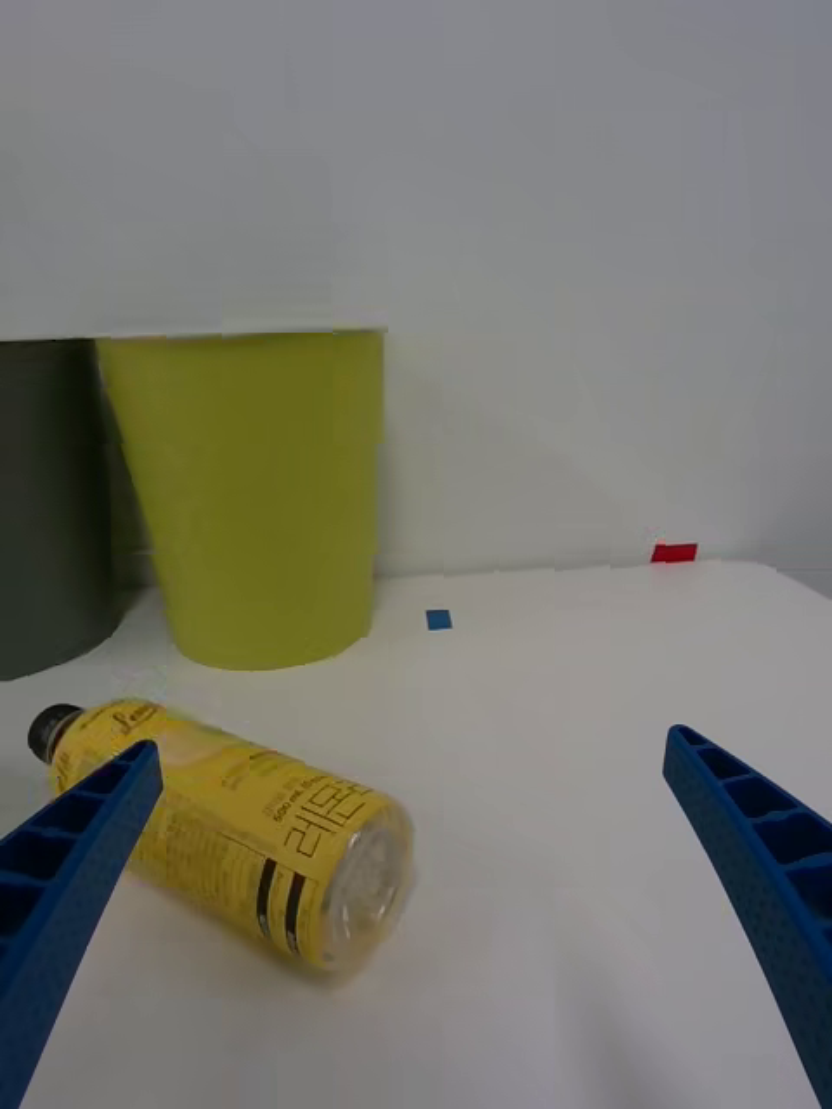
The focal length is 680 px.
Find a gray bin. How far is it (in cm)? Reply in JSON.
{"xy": [42, 503], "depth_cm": 45.2}
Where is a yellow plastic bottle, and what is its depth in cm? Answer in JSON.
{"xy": [241, 823], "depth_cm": 24.7}
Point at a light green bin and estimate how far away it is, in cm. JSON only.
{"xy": [255, 510], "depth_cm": 43.6}
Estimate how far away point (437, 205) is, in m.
0.54
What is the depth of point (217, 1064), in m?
0.22
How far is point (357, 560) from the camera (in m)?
0.50
